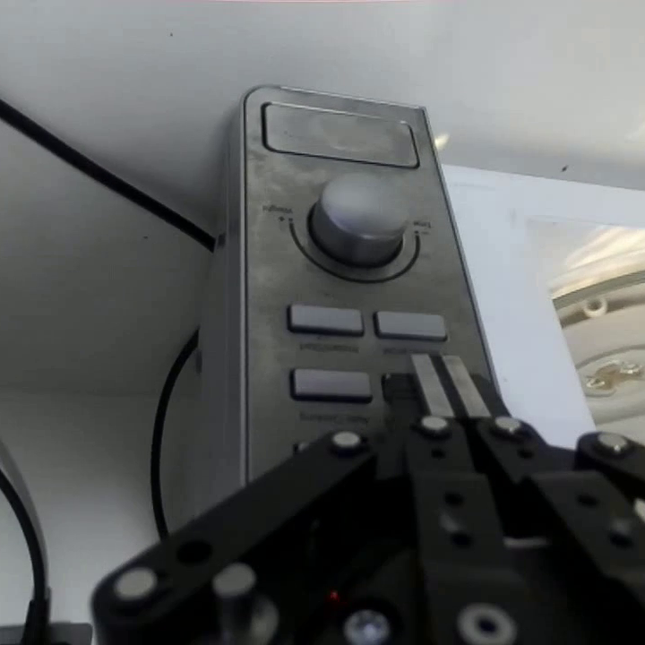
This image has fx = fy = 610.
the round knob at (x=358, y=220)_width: 3.1 cm.
